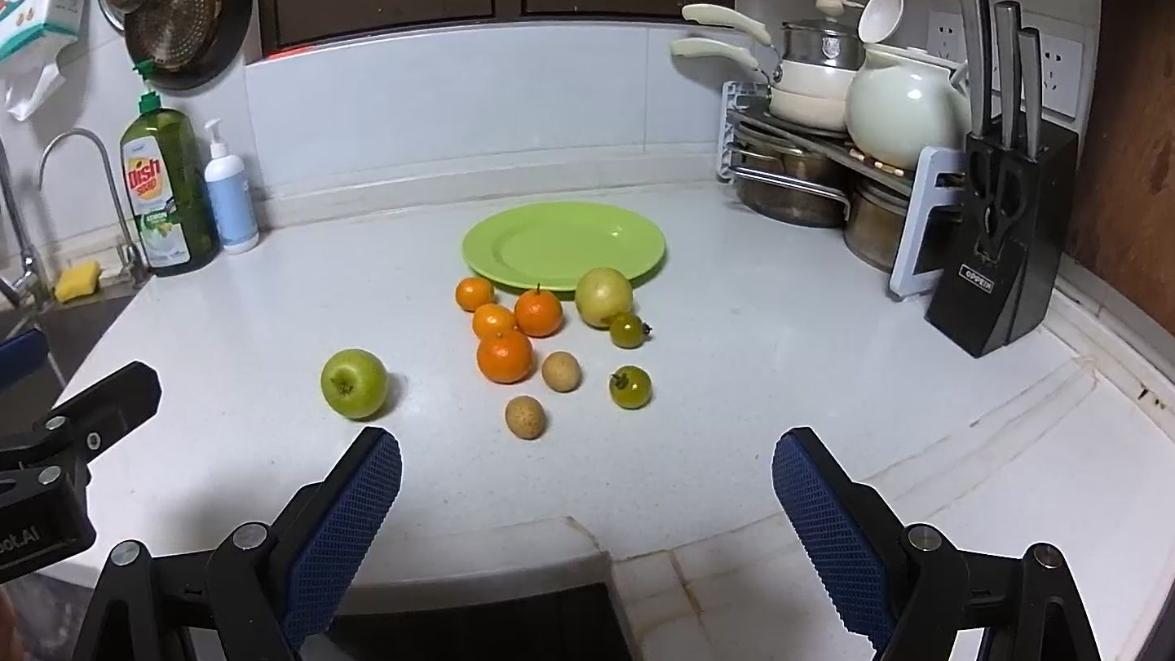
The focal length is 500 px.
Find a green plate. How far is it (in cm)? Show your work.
Location: (545, 246)
Edges: (462, 246), (664, 246)
Span in the image = 664 - 462 = 202 px
True span ≈ 21.9 cm
Distance from the camera = focal length · true span / span in the image = 500 · 21.9 / 202 = 54.2 cm
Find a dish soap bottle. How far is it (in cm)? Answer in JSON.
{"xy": [223, 175], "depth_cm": 51.5}
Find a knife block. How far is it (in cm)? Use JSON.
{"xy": [994, 290], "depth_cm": 35.4}
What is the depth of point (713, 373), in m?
0.379
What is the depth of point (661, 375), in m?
0.378
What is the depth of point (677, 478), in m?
0.289
